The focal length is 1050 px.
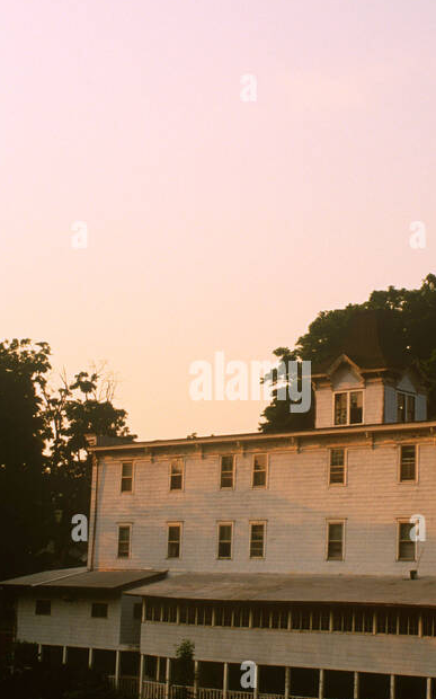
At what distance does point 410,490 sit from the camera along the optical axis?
124ft

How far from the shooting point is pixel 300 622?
34629 millimetres

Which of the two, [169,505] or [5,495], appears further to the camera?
[5,495]

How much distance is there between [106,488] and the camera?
4779 cm

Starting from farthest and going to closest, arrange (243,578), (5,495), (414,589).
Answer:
1. (5,495)
2. (243,578)
3. (414,589)

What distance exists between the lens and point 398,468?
38.3 metres

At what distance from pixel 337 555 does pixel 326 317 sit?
29.2 metres

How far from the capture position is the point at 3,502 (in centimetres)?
5646

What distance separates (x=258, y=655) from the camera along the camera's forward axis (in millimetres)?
35254

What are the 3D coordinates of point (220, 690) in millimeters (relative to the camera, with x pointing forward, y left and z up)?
(36051, -72, -12030)

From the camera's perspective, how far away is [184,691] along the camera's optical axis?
120 ft

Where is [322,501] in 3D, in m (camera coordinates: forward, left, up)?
(40.26, -4.08, -5.92)

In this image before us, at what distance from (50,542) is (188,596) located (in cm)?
2534

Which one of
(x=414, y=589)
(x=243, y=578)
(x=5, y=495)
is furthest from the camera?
(x=5, y=495)

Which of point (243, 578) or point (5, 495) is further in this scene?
point (5, 495)

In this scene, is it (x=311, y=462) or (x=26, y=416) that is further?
(x=26, y=416)

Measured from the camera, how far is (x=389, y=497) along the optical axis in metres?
38.2

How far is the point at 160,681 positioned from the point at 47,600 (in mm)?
7892

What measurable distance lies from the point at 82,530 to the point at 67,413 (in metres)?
17.2

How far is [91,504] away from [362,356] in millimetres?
14634

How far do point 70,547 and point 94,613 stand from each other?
2144 centimetres

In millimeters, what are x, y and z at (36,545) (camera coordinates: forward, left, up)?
(57642, 10061, -10882)

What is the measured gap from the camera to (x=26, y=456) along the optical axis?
60.6 m
